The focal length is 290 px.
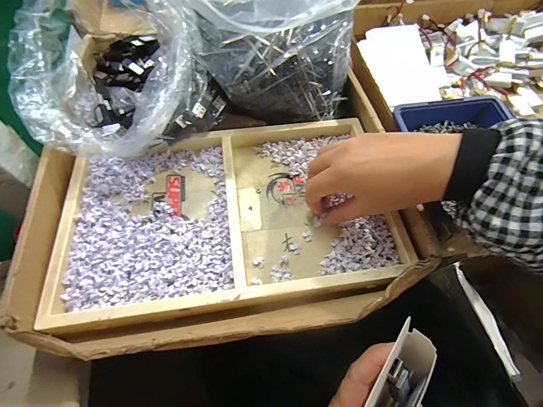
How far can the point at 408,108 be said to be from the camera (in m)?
0.31

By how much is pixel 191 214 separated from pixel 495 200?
25.5cm

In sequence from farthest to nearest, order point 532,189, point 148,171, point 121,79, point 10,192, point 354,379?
point 121,79, point 148,171, point 10,192, point 354,379, point 532,189

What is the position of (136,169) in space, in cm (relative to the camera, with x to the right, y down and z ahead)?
(-15.1, -3.8, 32.0)

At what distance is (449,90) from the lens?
38.2 centimetres

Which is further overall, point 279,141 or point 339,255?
point 279,141

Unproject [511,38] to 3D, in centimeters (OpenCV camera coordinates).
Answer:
(36.2, -25.0, 43.2)

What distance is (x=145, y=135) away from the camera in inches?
11.42

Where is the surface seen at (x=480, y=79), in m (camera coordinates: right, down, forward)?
(0.289, -0.171, 0.395)

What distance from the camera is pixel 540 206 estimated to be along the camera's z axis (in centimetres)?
17.4

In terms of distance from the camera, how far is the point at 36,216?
0.24m

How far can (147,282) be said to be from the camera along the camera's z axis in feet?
0.83

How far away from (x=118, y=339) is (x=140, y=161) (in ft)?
0.61

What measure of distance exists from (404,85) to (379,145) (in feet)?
0.78

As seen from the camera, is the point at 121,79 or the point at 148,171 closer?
the point at 148,171

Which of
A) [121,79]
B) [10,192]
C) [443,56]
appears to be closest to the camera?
[10,192]

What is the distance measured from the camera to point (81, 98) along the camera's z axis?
0.34 metres

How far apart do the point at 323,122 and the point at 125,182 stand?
235 millimetres

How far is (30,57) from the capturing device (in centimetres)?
27.8

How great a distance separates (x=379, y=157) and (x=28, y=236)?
0.944ft

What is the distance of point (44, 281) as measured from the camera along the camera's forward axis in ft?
0.79

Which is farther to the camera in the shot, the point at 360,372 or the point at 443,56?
the point at 443,56

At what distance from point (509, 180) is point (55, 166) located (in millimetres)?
372
